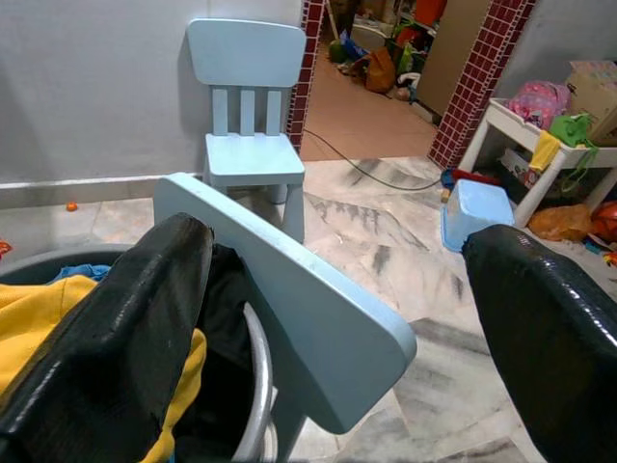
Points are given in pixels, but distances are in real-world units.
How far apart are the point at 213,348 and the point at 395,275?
1020 millimetres

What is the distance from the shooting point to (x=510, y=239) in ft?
0.283

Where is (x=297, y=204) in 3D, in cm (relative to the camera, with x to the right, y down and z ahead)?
(-3.2, -7.9, 126.2)

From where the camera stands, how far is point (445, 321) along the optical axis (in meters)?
1.206

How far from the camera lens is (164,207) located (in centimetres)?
51.1

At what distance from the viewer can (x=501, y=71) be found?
1.665 metres

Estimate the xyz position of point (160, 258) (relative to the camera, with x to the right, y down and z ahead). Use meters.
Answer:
(-0.027, 0.005, 0.073)

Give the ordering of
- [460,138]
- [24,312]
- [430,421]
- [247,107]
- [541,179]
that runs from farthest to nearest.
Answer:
[460,138] → [541,179] → [247,107] → [430,421] → [24,312]

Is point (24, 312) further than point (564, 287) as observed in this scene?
Yes

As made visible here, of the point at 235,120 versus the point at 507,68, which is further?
the point at 507,68

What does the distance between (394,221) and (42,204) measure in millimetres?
1237

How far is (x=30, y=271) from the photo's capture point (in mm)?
409

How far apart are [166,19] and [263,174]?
52.2cm

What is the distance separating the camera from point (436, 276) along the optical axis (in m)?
1.352

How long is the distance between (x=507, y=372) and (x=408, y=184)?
1755 mm

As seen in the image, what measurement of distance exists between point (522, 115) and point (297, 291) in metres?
1.582

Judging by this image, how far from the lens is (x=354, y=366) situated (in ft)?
1.291

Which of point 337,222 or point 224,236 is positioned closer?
point 224,236

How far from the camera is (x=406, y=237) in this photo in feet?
4.858

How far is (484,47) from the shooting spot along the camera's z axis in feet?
5.447

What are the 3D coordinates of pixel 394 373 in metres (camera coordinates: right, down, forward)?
(0.081, 0.134, 0.364)

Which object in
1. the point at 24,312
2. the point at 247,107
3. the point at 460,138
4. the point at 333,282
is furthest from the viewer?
the point at 460,138
